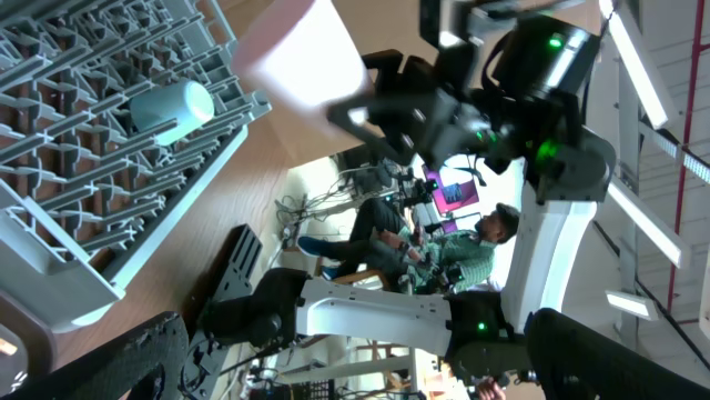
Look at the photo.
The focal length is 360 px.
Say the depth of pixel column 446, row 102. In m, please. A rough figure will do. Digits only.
0.26

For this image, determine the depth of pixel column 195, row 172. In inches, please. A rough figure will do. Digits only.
23

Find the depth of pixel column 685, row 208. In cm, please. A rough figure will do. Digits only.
314

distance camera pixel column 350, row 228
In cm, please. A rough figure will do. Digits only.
302

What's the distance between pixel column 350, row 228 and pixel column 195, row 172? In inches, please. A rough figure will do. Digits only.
97

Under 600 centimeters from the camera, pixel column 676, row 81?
Yes.

